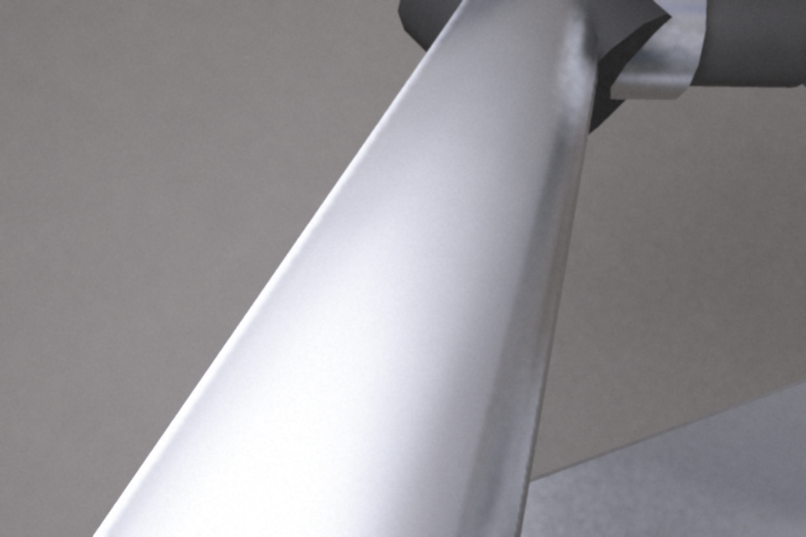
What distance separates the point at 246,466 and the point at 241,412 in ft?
0.045

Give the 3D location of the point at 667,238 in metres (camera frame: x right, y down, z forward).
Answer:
(0.356, -0.040, 1.161)

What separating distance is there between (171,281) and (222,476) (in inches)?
41.19

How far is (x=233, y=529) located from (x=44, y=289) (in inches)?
43.56

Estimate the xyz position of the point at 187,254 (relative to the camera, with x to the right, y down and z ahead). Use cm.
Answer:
(-28.5, -1.8, 114.5)

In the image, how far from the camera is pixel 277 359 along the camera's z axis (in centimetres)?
14.6

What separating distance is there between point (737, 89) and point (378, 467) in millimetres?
1252

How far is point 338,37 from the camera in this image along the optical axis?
1.267 meters

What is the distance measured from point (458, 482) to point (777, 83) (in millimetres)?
348

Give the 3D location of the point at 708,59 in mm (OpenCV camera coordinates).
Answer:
(140, -96, 396)

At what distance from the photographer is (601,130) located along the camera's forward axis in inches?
47.93

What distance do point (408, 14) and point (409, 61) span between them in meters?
0.865

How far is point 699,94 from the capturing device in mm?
1240

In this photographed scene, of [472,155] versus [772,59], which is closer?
[472,155]

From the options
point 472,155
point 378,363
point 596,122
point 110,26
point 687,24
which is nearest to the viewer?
point 378,363

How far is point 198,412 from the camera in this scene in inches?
5.64

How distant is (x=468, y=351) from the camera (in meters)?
0.157

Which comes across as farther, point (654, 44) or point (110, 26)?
point (110, 26)

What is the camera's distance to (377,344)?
148 mm

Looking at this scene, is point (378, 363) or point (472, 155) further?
point (472, 155)

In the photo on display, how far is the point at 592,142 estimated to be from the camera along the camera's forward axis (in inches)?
47.67

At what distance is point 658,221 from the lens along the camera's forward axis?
3.838ft

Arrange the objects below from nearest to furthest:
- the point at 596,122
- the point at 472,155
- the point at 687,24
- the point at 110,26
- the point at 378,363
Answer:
the point at 378,363 < the point at 472,155 < the point at 687,24 < the point at 596,122 < the point at 110,26
